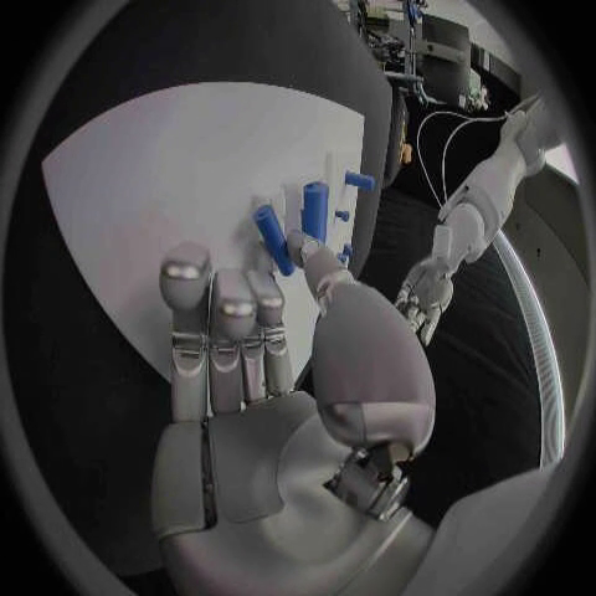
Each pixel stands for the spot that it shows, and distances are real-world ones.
Measured point to point, pixel (196, 210) and pixel (411, 219) are ninety-one inches apart.
Looking through the camera, pixel (163, 231) is about three inches away.
From where the picture was taken, pixel (406, 237) is about fifty-six inches away.
In camera coordinates, pixel (411, 219) has a depth of sixty-six inches.
